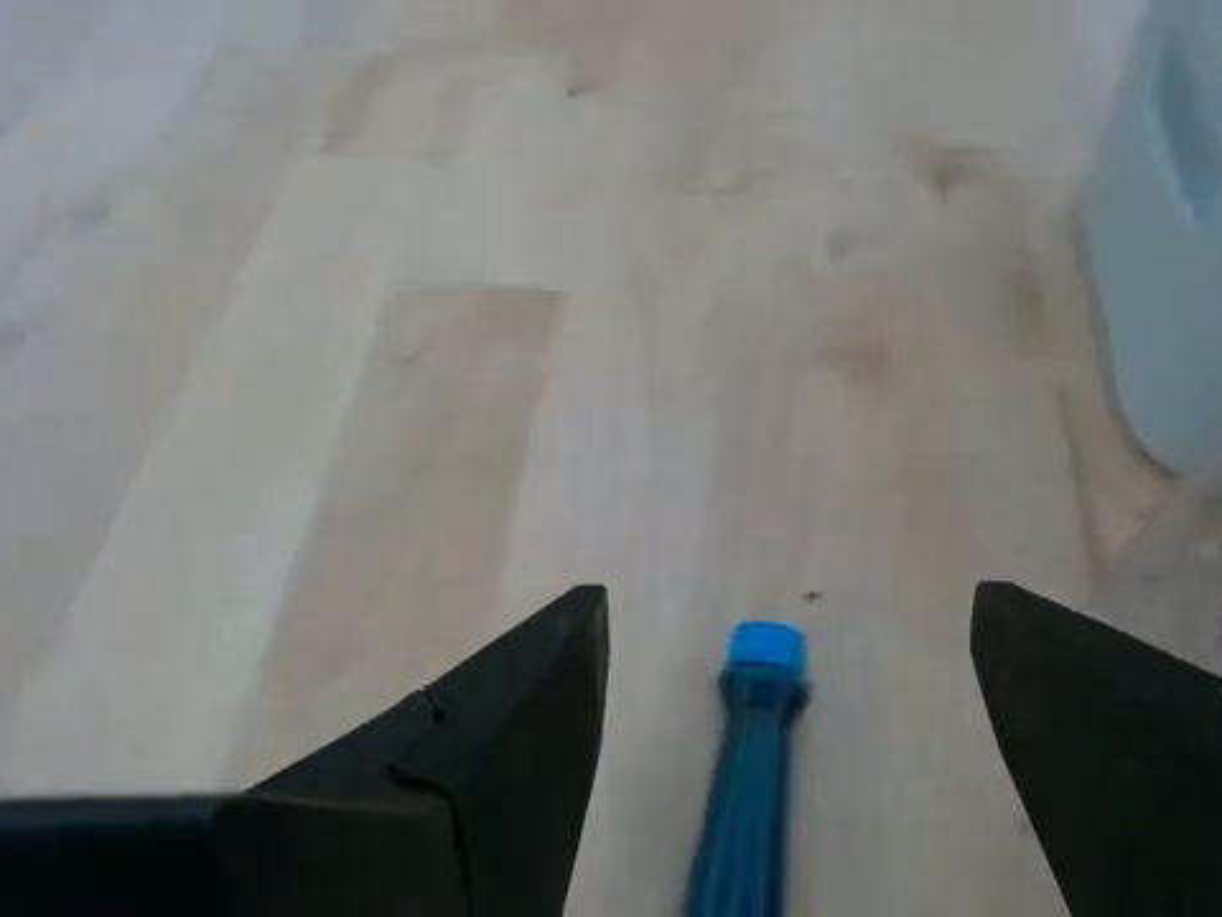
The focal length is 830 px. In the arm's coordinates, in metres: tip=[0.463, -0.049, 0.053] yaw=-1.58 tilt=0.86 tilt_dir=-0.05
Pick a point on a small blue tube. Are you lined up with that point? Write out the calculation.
Small blue tube: at (747, 762)
Going straight down, the gripper lands at: (755, 702)
Error right in the picture ~ -0.002 m
Error up in the picture ~ -0.010 m
Picture right, in the arm's axes = (cos(yaw), sin(yaw)) = (cos(-1.58), sin(-1.58)) = (-0.009, -1.000)
Picture up, in the arm's axes = (-sin(yaw), cos(yaw)) = (1.000, -0.009)
Move = error right * picture right + error up * picture up = -0.002 * (-0.009, -1.000) + (-0.010) * (1.000, -0.009) = (-0.010, 0.002) m
Target = tip + move = (0.463, -0.049) + (-0.010, 0.002) = (0.453, -0.047) m
Length of the move = sqrt((-0.010)**2 + 0.002**2) = 0.010 m
Lined up (within 0.02 m)? 0.010 < 0.02, so yes
